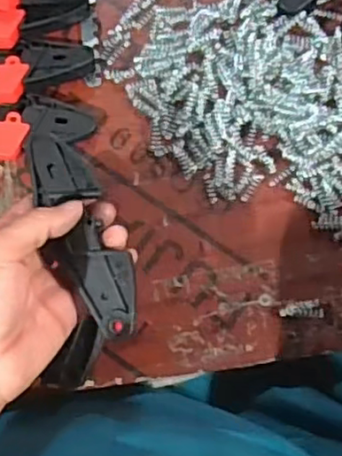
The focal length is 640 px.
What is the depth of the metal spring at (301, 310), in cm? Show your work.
Edge pixels: (279, 309), (324, 309)
True size ≈ 3.2 cm
Size in pixels = 324 - 279 = 45 px
Distance from the camera = focal length * true size / size in pixels = 640 * 3.2 / 45 = 45.5 cm
